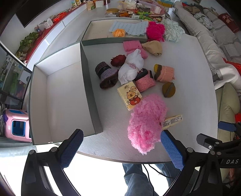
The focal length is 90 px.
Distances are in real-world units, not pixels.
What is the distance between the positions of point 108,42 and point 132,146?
435 millimetres

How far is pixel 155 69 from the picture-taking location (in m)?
0.29

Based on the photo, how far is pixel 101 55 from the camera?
34.3 centimetres

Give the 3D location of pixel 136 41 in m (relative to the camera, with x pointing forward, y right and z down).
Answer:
(0.343, 0.066, -0.272)

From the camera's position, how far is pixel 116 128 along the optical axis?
279 millimetres

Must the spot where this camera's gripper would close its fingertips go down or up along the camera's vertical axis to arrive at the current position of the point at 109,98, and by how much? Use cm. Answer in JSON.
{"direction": "up", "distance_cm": 5.2}

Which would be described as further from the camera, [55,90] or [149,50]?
[149,50]

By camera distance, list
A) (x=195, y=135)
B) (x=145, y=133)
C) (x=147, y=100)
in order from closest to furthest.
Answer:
(x=145, y=133) < (x=147, y=100) < (x=195, y=135)

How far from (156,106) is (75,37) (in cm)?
162.1

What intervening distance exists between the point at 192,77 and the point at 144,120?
352 mm

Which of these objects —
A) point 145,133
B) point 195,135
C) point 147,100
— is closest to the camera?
point 145,133

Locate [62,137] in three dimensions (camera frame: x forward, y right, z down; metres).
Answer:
(0.260, -0.202, 0.118)

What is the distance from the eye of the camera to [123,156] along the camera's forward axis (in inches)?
10.17

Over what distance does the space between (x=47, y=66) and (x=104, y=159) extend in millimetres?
424

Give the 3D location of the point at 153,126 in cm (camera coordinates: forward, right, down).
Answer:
(19.9, 7.4, 5.4)

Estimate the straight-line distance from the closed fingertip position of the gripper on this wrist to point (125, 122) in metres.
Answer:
0.16

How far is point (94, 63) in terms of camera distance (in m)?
0.33

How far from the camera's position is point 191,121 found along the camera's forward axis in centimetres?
28.6

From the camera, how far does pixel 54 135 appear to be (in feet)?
0.85

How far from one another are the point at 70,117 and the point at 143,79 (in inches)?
10.69

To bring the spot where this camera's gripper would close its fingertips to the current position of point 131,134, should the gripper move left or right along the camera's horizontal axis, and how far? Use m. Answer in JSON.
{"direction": "right", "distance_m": 0.026}

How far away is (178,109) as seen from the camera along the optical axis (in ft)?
0.97

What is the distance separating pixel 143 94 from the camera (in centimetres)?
30.6

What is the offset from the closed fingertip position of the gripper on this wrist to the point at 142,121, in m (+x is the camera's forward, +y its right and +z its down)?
(0.079, 0.050, 0.008)

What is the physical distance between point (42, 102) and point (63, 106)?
0.304ft

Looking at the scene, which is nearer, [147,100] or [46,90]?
[147,100]
